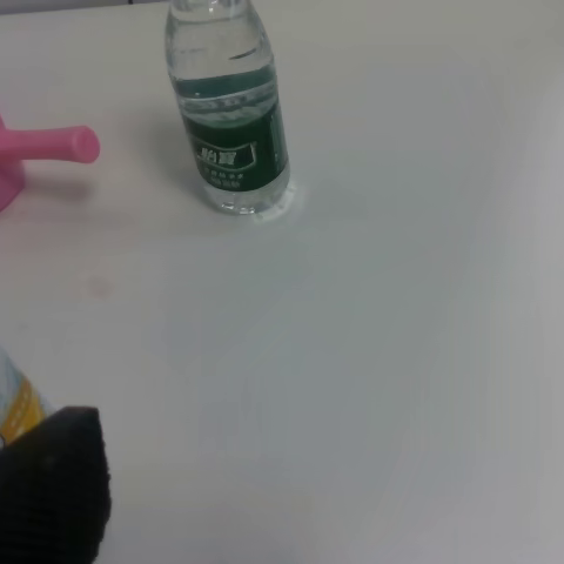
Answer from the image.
<question>Fingertips to the bottle at (219,53), what's the distance?</question>
<answer>32.4 centimetres</answer>
